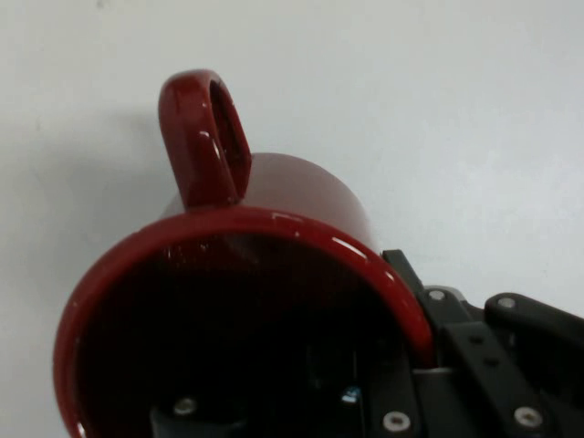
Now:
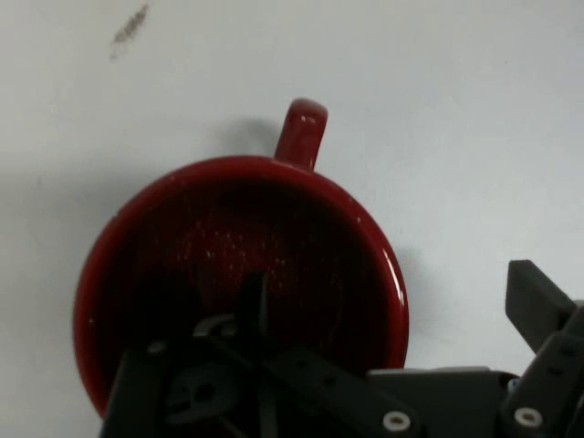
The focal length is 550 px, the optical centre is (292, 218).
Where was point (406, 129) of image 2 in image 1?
[377, 60]
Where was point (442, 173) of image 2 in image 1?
[412, 101]
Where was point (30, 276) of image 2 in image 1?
[37, 212]
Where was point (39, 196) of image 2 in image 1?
[39, 139]
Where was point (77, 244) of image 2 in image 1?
[77, 182]
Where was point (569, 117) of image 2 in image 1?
[532, 41]
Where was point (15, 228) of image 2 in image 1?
[19, 170]
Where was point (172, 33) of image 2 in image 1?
out of view
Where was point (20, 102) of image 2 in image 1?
[14, 51]
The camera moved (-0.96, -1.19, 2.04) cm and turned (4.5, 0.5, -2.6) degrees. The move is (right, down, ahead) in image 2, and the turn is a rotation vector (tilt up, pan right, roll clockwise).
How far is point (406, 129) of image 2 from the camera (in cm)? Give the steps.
In image 1: (377, 60)
Lens distortion: small
With the camera's turn undone = (377, 60) rotated by (-4.5, -0.5, 2.6) degrees = (377, 110)
Parallax in x = 377 − 406 = -29 px
Pixels from centre = 377 − 292 = 85 px
Depth = (focal length × move right − pixels from centre × move ahead) ÷ parallax = (550 × (-0.96) − 85 × 2.04) ÷ (-29) = (-528 − 173.4) ÷ (-29) = -701.4 ÷ (-29) = 24.2 cm
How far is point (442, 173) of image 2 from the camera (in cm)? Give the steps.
In image 1: (412, 101)
Lens distortion: small
With the camera's turn undone = (412, 101) rotated by (-4.5, -0.5, 2.6) degrees = (410, 151)
Parallax in x = 410 − 442 = -32 px
Pixels from centre = 410 − 292 = 118 px
Depth = (focal length × move right − pixels from centre × move ahead) ÷ parallax = (550 × (-0.96) − 118 × 2.04) ÷ (-32) = (-528 − 240.72) ÷ (-32) = -768.72 ÷ (-32) = 24.0 cm
